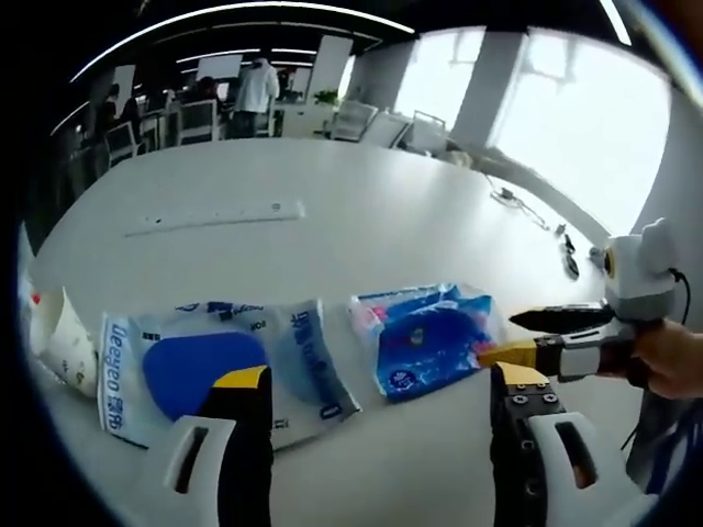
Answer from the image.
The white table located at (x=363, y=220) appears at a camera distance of 34.9 centimeters.
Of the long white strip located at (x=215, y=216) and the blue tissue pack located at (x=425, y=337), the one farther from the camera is the long white strip.
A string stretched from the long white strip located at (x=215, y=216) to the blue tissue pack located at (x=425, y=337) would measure 31.3 centimeters.
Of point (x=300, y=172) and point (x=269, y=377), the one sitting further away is point (x=300, y=172).
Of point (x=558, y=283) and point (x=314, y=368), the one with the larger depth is point (x=558, y=283).
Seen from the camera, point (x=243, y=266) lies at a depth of 22.0 centimeters.
